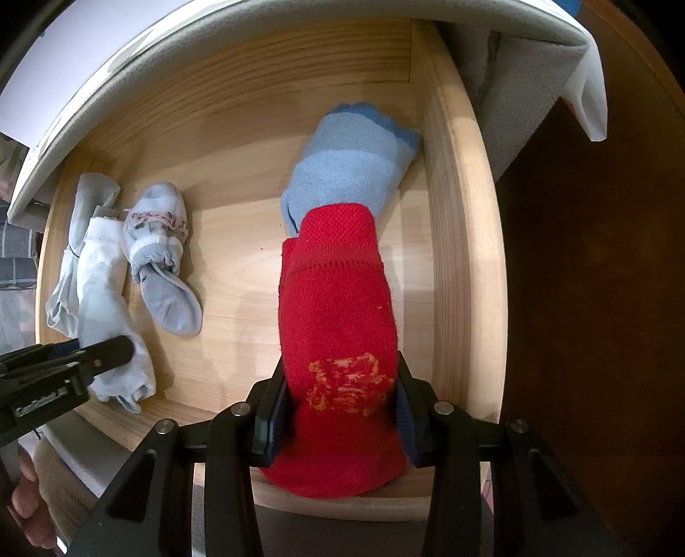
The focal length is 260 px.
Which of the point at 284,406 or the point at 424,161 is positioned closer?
the point at 284,406

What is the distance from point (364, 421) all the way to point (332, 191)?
97 mm

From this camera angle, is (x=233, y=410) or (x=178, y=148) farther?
(x=178, y=148)

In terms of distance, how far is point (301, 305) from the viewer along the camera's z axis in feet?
0.300

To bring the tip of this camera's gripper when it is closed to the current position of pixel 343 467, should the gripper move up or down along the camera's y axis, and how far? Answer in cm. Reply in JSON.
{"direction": "down", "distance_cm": 3.2}

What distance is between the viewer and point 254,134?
161 mm

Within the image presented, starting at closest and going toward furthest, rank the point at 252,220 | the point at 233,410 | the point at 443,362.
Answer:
the point at 233,410
the point at 443,362
the point at 252,220

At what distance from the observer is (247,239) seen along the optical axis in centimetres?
15.4

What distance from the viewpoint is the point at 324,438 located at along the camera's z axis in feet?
0.277

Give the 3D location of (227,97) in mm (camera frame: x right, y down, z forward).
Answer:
(-97, -166, 167)

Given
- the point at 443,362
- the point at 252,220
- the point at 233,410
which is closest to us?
the point at 233,410

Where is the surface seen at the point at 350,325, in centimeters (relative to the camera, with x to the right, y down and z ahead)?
(0.3, 1.2, 8.9)

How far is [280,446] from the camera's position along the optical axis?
0.074 m

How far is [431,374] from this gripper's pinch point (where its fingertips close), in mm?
49

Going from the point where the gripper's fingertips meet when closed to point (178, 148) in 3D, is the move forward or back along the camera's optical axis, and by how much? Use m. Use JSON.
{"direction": "forward", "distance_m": 0.044}

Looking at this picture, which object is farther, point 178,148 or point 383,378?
point 178,148

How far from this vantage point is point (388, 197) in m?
0.129

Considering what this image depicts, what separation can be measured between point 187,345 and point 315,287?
12.0 centimetres

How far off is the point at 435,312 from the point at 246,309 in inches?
4.17

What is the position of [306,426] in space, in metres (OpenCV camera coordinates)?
(-0.012, 0.048, 0.084)

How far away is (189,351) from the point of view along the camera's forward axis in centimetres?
15.4

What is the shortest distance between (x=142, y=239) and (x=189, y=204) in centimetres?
5.2

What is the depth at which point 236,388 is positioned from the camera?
147 millimetres

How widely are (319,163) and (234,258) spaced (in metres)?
0.079

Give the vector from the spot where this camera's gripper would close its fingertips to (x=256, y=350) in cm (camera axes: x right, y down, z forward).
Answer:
(-5.1, -0.1, 1.7)

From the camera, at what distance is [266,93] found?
0.533ft
